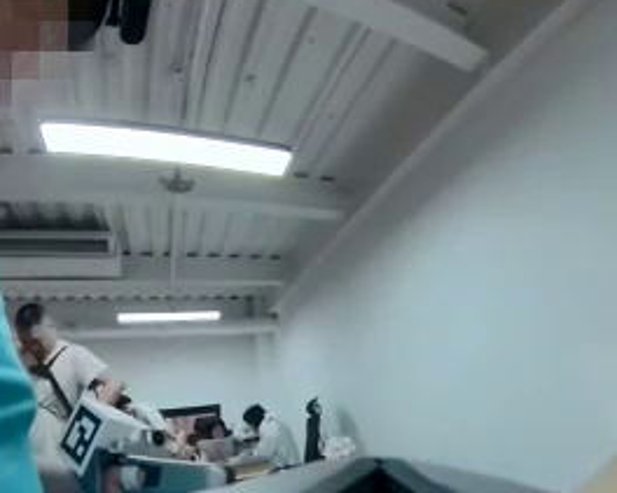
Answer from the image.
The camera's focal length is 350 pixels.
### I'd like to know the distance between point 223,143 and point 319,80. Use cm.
80.7

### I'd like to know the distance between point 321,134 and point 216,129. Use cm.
71.0

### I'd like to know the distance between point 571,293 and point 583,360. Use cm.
29.4

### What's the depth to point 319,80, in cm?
206.8

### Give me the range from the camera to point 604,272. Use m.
1.070

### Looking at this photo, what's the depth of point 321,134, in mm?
2478

